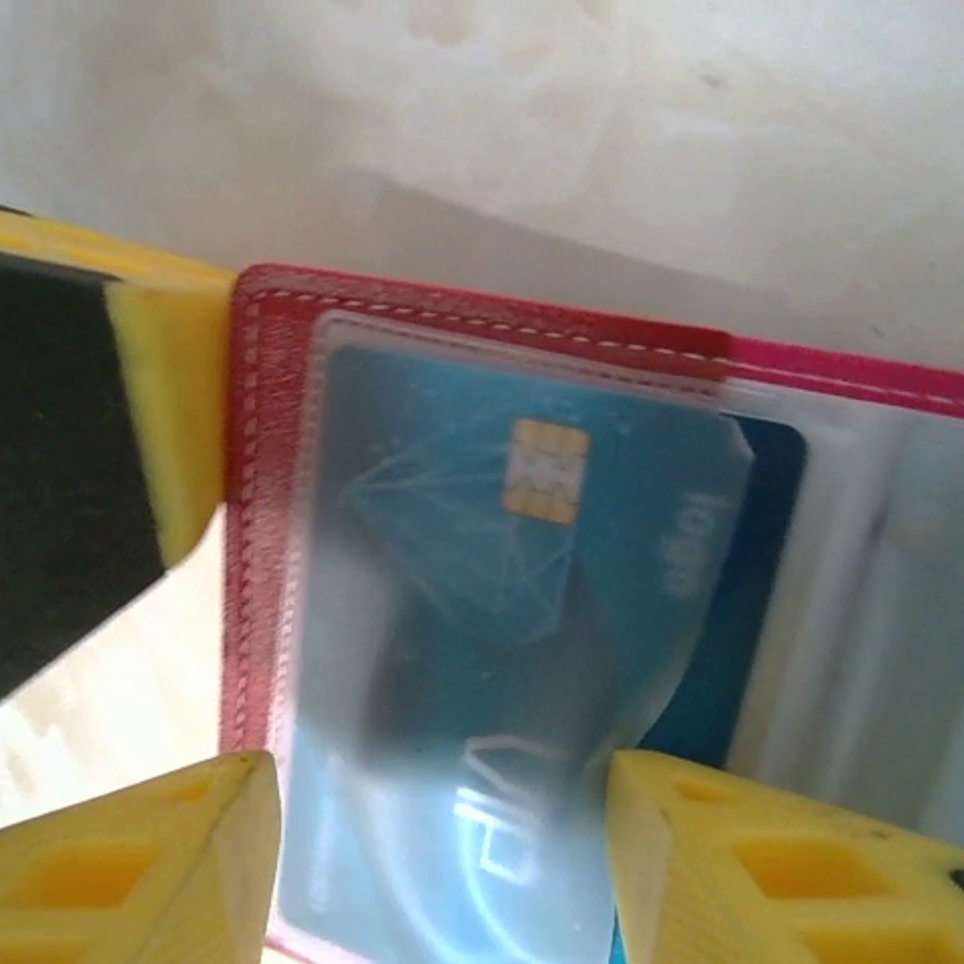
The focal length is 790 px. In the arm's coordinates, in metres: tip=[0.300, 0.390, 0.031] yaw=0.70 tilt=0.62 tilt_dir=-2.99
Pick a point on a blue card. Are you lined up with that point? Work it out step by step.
Blue card: at (539, 583)
Where the gripper would land if lowered vertically: (481, 756)
Error right in the picture: about 0.007 m
Error up in the picture: about 0.023 m
Picture right, in the arm's axes = (cos(yaw), sin(yaw)) = (cos(0.70), sin(0.70)) = (0.765, 0.644)
Picture up, in the arm's axes = (-sin(yaw), cos(yaw)) = (-0.644, 0.765)
Move = error right * picture right + error up * picture up = 0.007 * (0.765, 0.644) + 0.023 * (-0.644, 0.765) = (-0.009, 0.022) m
Target = tip + move = (0.300, 0.390) + (-0.009, 0.022) = (0.291, 0.412) m
Length of the move = sqrt((-0.009)^2 + 0.022^2) = 0.024 m
Lined up (within 0.02 m)? 0.024 >= 0.02, so no
